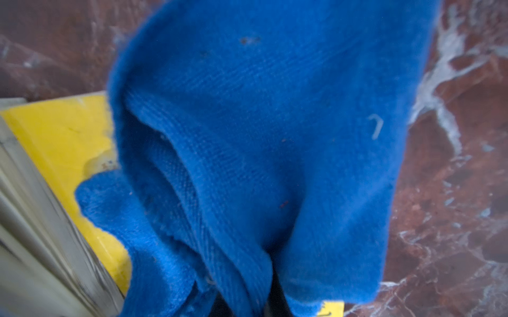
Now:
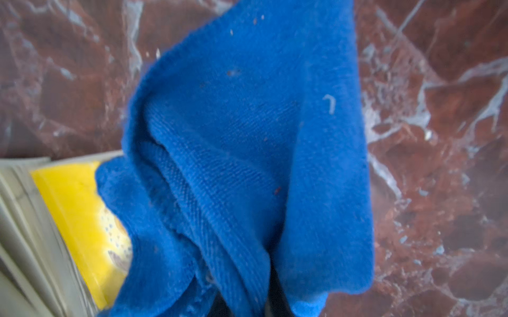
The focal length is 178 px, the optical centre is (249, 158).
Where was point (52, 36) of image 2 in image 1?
out of view
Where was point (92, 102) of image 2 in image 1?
[72, 15]
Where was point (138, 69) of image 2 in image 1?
out of view
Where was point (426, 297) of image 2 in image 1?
[455, 259]
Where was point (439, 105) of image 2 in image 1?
out of view
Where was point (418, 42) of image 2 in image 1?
out of view
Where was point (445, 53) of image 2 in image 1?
out of view
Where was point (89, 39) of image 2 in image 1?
out of view
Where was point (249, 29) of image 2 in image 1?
out of view
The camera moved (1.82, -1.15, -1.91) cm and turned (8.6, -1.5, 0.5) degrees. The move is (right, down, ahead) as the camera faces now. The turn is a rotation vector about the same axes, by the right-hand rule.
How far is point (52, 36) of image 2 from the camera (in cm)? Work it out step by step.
Same point in image 1: out of view, so can't triangulate
Estimated depth ≈ 8.9 cm
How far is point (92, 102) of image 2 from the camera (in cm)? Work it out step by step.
Same point in image 1: (72, 15)
Lens distortion: small, but non-square pixels can throw off triangulation
Estimated depth ≈ 9.7 cm
